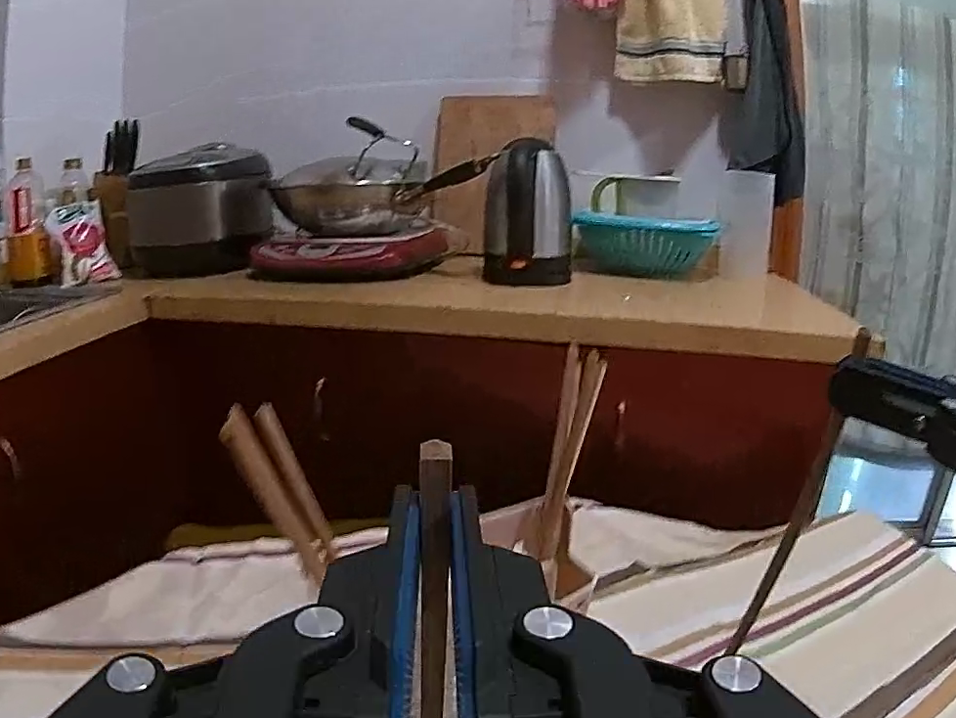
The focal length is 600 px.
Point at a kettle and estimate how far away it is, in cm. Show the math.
Location: (525, 191)
Endpoints: (485, 210), (570, 212)
Size in pixels = sqrt((570 - 485)^2 + (212 - 210)^2) = 85 px
Physical size: about 13.5 cm
Depth = focal length * physical size / size in pixels = 600 * 13.5 / 85 = 95.3 cm
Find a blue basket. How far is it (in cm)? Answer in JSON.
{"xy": [623, 244], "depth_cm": 101.6}
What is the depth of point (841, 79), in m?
1.21
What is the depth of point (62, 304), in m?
0.84
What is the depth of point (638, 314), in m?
0.77
